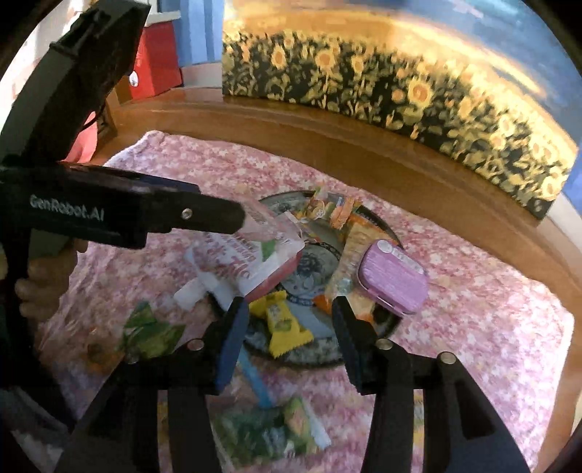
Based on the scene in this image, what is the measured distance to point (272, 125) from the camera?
0.777 feet

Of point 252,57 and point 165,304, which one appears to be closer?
point 165,304

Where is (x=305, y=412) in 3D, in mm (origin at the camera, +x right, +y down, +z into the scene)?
(7, 99, 103)

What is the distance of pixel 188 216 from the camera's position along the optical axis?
0.094 meters

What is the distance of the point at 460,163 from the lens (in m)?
0.185

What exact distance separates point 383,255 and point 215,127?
0.920ft

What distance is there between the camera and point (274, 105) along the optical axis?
0.243 metres

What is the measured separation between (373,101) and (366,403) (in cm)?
28.2

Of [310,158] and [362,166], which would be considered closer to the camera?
[362,166]

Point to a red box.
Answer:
[156,62]

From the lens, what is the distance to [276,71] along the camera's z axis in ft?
0.730

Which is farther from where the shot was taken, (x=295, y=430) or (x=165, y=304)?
(x=165, y=304)

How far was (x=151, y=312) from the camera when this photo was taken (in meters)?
0.139

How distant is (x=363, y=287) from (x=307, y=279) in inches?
2.12

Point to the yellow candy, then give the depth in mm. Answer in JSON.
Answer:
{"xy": [282, 324], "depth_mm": 147}

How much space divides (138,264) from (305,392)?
190 mm

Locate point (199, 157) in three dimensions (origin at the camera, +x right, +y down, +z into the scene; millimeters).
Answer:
(-133, -122, 284)

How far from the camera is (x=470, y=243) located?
0.620ft

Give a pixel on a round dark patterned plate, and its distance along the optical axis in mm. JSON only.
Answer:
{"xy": [320, 355], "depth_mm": 142}

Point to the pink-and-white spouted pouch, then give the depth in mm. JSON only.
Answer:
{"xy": [254, 251], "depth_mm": 156}

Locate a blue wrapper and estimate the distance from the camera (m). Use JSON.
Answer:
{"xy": [254, 378], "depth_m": 0.128}

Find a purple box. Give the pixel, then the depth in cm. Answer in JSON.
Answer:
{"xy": [392, 276], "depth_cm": 14.6}

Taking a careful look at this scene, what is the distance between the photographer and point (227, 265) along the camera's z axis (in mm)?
152
